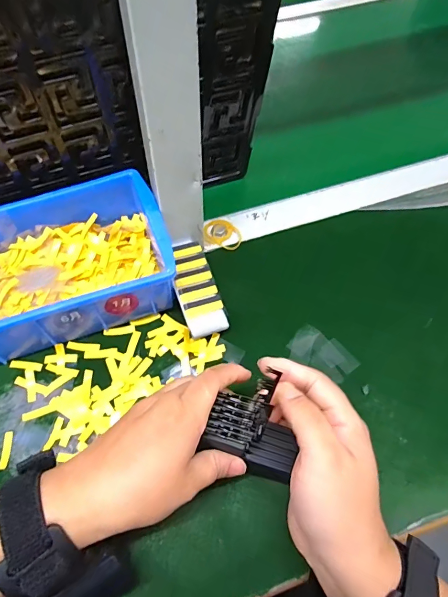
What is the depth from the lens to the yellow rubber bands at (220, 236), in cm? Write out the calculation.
Opposite edges: (203, 235), (242, 235)
Real size across the line of sight ≈ 4.2 cm
Apparent size = 242 − 203 = 39 px
Focal length ≈ 380 px
Distance = focal length × real size ÷ apparent size = 380 × 4.2 ÷ 39 = 40.9 cm
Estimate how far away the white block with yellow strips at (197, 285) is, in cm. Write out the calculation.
Opposite edges: (182, 244), (211, 334)
Real size across the line of sight ≈ 8.8 cm
Apparent size = √((211 − 182)² + (334 − 244)²) = 95 px
Distance = focal length × real size ÷ apparent size = 380 × 8.8 ÷ 95 = 35.2 cm
